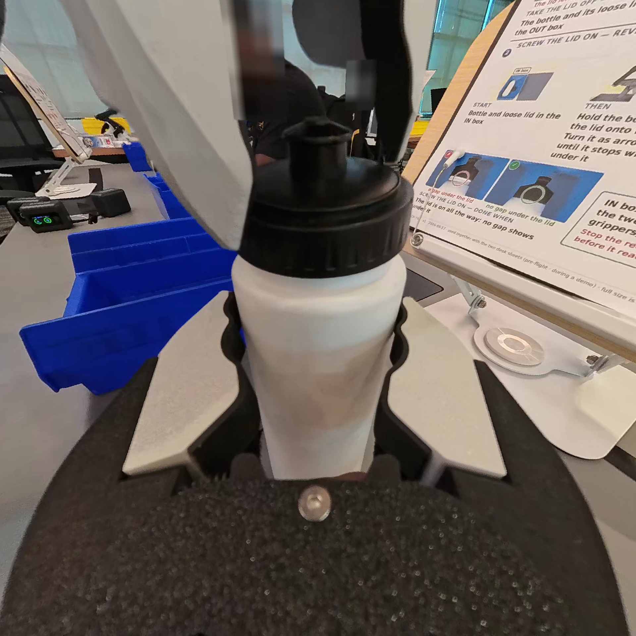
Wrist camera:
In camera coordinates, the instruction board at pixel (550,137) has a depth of 207 mm.
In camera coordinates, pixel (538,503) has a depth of 53 mm.
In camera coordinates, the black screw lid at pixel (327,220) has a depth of 73 mm.
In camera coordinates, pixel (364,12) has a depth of 86 mm.
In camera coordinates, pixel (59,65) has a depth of 3286 mm.
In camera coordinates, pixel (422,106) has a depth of 4729 mm.
